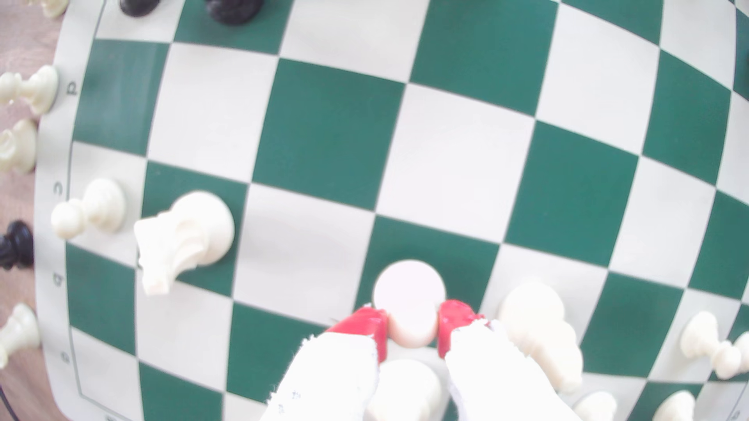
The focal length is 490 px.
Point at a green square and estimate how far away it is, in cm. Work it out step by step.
Pixel: (334, 105)
Edges: (312, 194), (342, 70)
Apparent span = √((342 - 312)² + (194 - 70)²) = 128 px
Physical span ≈ 3.6 cm
Distance from the camera = focal length × physical span / apparent span = 490 × 3.6 / 128 = 13.8 cm
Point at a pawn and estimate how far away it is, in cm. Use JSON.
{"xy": [97, 211], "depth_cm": 12.5}
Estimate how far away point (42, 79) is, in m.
0.120
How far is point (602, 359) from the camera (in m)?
0.145
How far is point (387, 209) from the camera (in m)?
0.136
